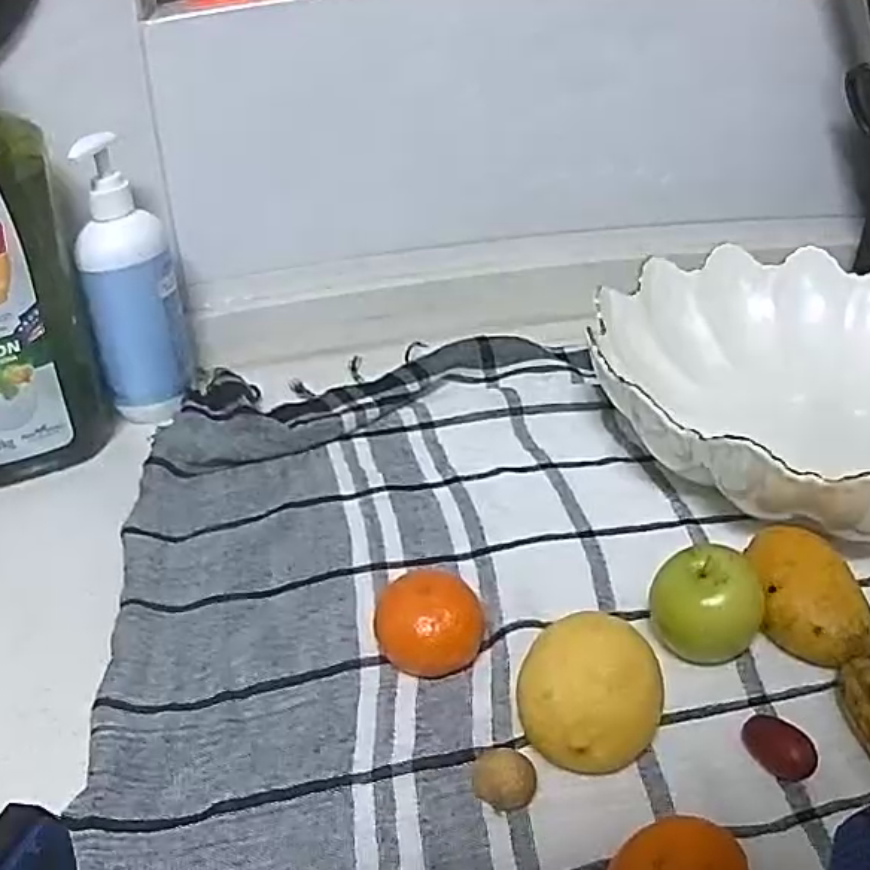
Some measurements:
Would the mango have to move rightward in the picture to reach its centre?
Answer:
No.
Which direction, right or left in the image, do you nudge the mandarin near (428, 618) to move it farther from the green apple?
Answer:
Left.
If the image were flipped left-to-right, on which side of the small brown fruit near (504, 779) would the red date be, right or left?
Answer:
Left.
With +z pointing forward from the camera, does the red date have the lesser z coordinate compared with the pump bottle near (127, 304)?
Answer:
Yes.
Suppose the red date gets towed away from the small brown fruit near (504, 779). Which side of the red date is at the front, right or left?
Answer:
Right.
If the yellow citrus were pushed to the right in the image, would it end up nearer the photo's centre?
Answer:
No.
